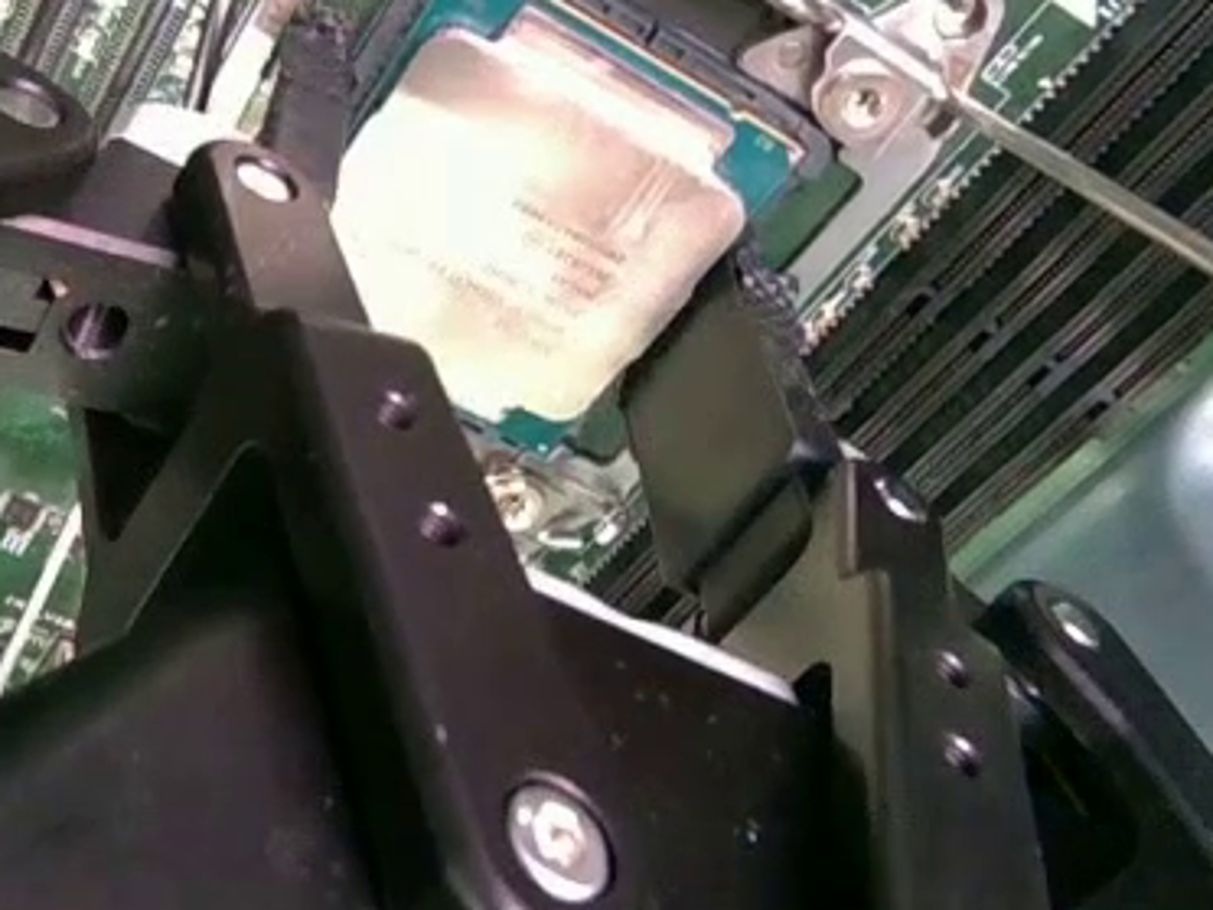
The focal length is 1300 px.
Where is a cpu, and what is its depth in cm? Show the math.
Position in the image: (552, 194)
Endpoints: (394, 75), (676, 313)
Apparent size = √((676 - 394)² + (313 - 75)²) = 369 px
Physical size ≈ 4.4 cm
Depth = focal length × physical size / apparent size = 1300 × 4.4 / 369 = 15.5 cm
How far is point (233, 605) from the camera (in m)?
0.074
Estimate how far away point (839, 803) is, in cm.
8.2
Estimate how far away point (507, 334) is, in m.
0.155
